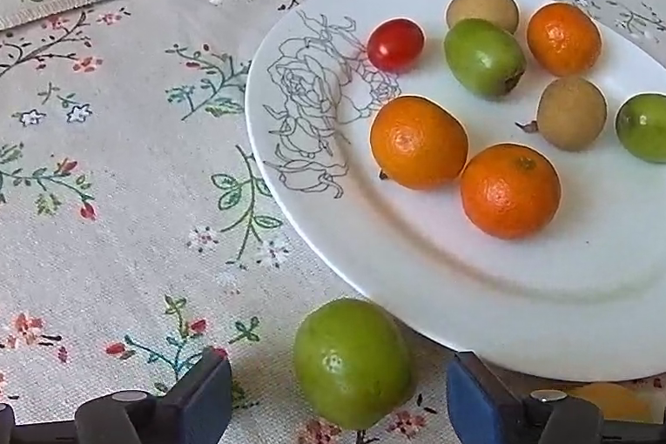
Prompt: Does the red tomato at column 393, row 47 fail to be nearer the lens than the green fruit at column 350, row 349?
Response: yes

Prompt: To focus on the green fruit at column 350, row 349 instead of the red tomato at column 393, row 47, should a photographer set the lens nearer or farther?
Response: nearer

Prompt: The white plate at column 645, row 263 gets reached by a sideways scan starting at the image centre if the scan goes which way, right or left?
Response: right

